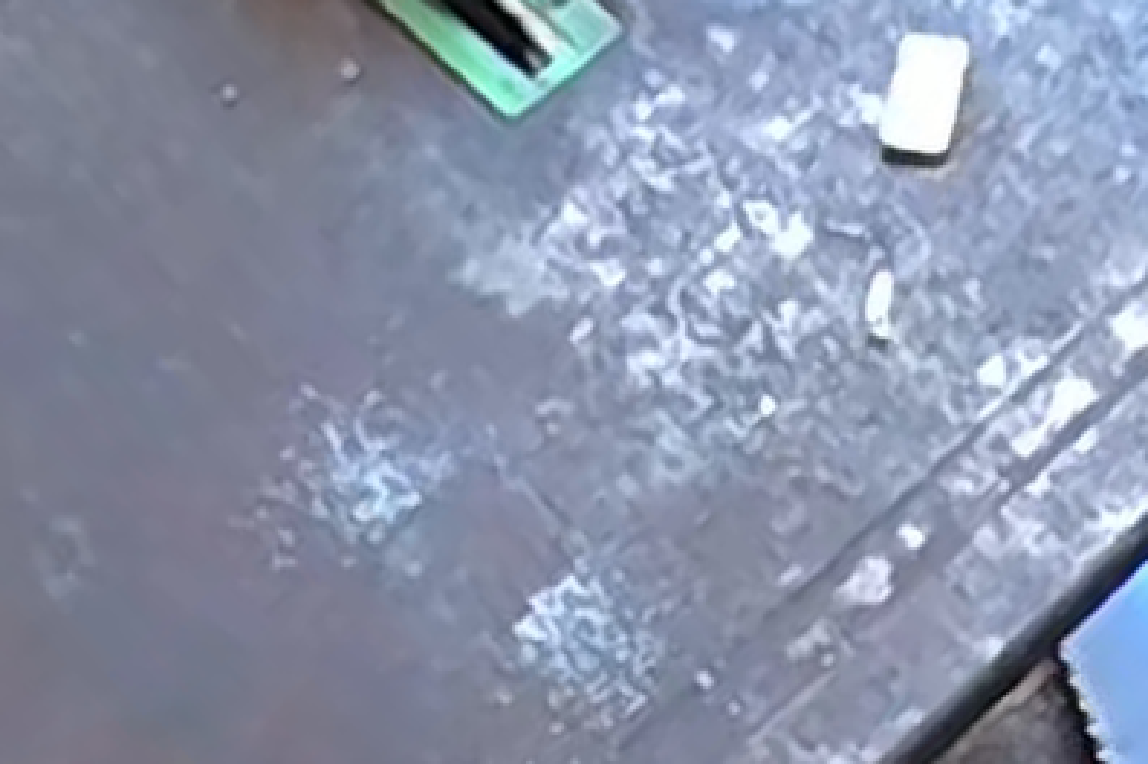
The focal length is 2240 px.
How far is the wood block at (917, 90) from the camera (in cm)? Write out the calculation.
Endpoints: (936, 33), (909, 164)
True span ≈ 2.7 cm
Span in pixels = sqrt((936 - 909)^2 + (164 - 33)^2) = 134 px
Distance = focal length * true span / span in pixels = 2240 * 2.7 / 134 = 45.1 cm
